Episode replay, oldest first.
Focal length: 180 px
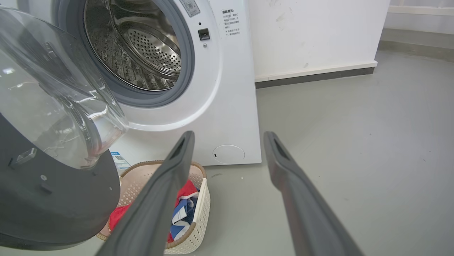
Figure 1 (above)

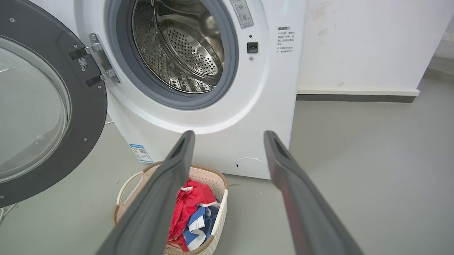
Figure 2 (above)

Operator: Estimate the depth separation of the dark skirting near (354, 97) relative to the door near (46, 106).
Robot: 55.8 cm.
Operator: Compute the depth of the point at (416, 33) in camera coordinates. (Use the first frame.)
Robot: 113.6 cm.
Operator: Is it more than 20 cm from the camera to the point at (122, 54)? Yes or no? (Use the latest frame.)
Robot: Yes.
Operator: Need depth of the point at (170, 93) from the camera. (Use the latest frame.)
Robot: 54.3 cm.
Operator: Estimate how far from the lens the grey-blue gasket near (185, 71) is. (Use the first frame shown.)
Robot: 43.5 cm.
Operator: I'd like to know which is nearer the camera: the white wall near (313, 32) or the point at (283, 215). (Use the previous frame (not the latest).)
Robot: The point at (283, 215).
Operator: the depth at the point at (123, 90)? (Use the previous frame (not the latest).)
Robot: 53.0 cm.
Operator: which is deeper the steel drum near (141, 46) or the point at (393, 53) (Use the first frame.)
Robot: The point at (393, 53).
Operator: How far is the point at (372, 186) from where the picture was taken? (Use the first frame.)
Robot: 53.0 cm.
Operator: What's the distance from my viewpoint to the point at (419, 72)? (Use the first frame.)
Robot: 88.8 cm.
